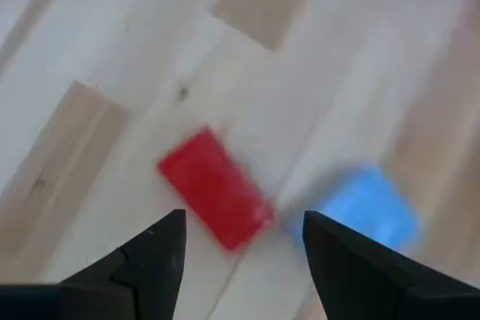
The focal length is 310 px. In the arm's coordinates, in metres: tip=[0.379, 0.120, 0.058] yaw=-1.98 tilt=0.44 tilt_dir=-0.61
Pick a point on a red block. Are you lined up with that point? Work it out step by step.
Red block: at (216, 189)
Going straight down, the gripper lands at: (226, 213)
Offset right in the picture ≈ -0.006 m
Offset up in the picture ≈ 0.013 m
Picture right, in the arm's axes = (cos(yaw), sin(yaw)) = (cos(-1.98), sin(-1.98)) = (-0.398, -0.917)
Picture up, in the arm's axes = (-sin(yaw), cos(yaw)) = (0.917, -0.398)
Move = offset right × picture right + offset up × picture up = -0.006 × (-0.398, -0.917) + 0.013 × (0.917, -0.398) = (0.014, 0.000) m
Goal = tip + move = (0.379, 0.120) + (0.014, 0.000) = (0.393, 0.120) m
Length of the move = √(0.014² + 0.000²) = 0.014 m
Lined up (within 0.02 m)? 0.014 < 0.02, so yes
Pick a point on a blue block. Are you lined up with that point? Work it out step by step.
Blue block: at (368, 212)
Going straight down, the gripper lands at: (226, 213)
Offset right in the picture ≈ 0.070 m
Offset up in the picture ≈ 0.001 m
Picture right, in the arm's axes = (cos(yaw), sin(yaw)) = (cos(-1.98), sin(-1.98)) = (-0.398, -0.917)
Picture up, in the arm's axes = (-sin(yaw), cos(yaw)) = (0.917, -0.398)
Move = offset right × picture right + offset up × picture up = 0.070 × (-0.398, -0.917) + 0.001 × (0.917, -0.398) = (-0.027, -0.065) m
Goal = tip + move = (0.379, 0.120) + (-0.027, -0.065) = (0.352, 0.055) m
Length of the move = √((-0.027)² + (-0.065)²) = 0.070 m
Lined up (within 0.02 m)? 0.070 ≥ 0.02, so no
